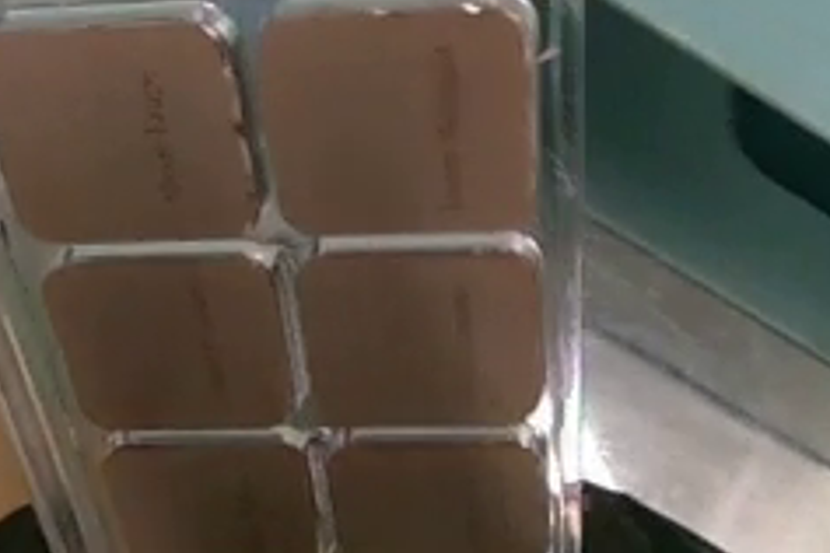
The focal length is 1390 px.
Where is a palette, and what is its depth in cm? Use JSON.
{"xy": [246, 169], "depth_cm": 10.2}
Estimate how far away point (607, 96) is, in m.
0.223
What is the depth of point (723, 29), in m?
0.148
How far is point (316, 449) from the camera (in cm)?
12.0
